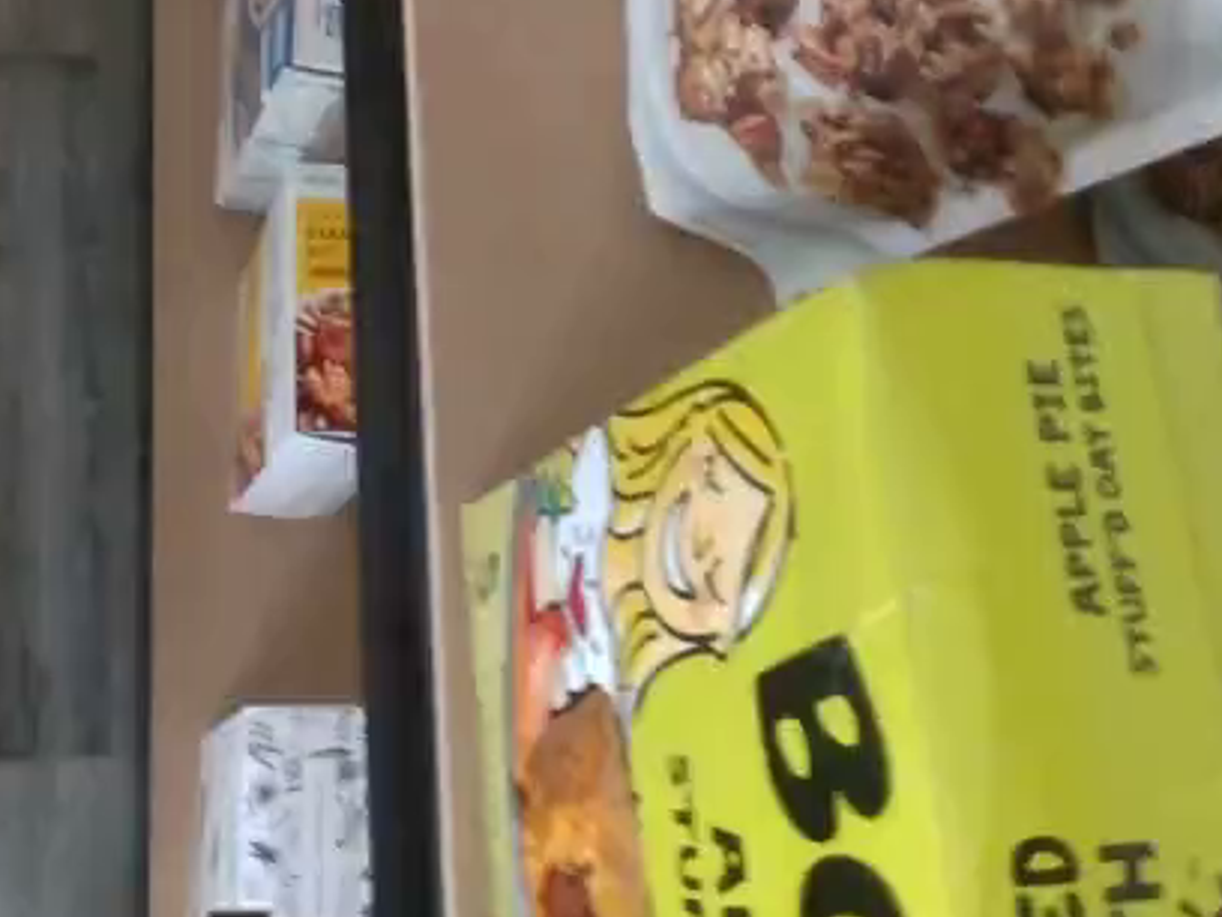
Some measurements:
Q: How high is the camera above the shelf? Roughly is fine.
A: Approximately 33 centimetres.
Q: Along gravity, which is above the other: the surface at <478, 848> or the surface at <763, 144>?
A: The surface at <763, 144>.
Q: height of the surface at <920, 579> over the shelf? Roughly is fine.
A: Approximately 15 centimetres.
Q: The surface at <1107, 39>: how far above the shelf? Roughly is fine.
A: Approximately 11 centimetres.
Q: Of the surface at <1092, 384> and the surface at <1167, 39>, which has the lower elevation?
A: The surface at <1167, 39>.
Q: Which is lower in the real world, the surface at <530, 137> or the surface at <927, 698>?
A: The surface at <530, 137>.
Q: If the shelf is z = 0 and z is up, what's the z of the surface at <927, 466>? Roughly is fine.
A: Approximately 15 centimetres.
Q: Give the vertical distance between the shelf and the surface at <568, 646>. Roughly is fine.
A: Approximately 6 centimetres.
